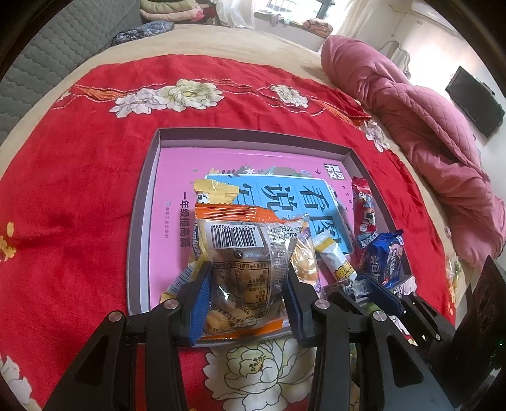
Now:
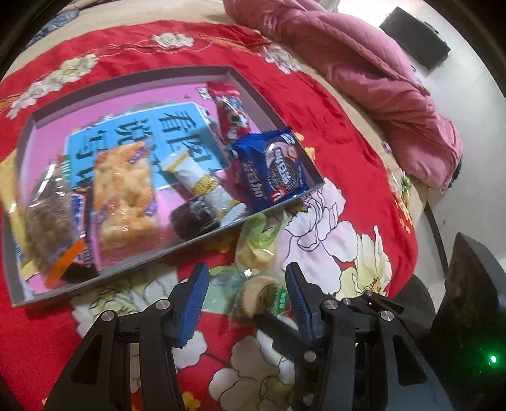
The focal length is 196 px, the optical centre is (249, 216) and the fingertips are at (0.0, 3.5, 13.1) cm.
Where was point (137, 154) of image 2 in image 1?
[306, 234]
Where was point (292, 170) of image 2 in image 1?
[396, 265]
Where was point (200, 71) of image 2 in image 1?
[327, 147]
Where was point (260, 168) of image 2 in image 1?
[382, 263]
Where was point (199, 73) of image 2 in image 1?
[326, 149]
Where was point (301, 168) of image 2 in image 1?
[400, 262]
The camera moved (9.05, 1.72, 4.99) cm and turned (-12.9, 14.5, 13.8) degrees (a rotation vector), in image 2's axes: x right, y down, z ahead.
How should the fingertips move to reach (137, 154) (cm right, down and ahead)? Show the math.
In image 1: (306, 234)
Lens distortion: too large to triangulate
Depth by eye ≈ 12.6 cm
Right of the camera ≈ -8.5 cm
Down from the camera ≈ -4.7 cm
Offset = (right, down, depth) - fingertips = (-8.5, -4.7, 12.6) - (0.0, 3.5, 13.1) = (-8.5, -8.2, -0.5) cm
Between the fingers? no
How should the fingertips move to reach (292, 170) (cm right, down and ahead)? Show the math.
In image 1: (396, 265)
Lens distortion: too large to triangulate
Depth by eye ≈ 17.5 cm
Right of the camera ≈ 4.0 cm
Down from the camera ≈ -4.3 cm
Offset = (right, down, depth) - fingertips = (4.0, -4.3, 17.5) - (0.0, 3.5, 13.1) = (4.0, -7.8, 4.4) cm
Between the fingers? no
